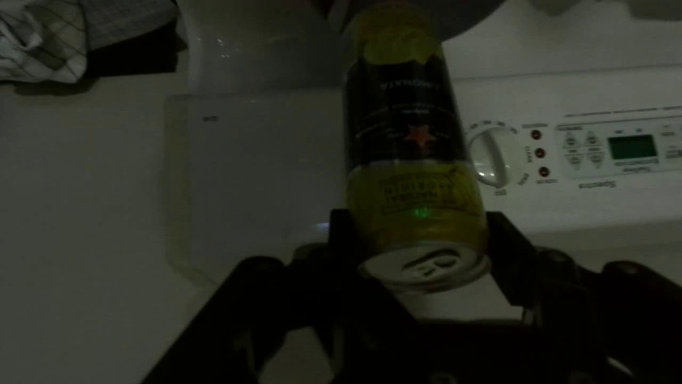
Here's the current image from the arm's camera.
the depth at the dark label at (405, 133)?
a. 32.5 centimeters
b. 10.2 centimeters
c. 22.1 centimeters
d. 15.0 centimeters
d.
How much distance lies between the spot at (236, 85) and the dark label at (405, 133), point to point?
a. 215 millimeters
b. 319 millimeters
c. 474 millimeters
b.
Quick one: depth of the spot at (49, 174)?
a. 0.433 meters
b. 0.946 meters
a.
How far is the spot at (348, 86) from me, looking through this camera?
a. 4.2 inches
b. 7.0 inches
b.
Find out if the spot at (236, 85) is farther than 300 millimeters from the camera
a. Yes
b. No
a.
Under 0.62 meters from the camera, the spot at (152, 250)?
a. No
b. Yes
b.
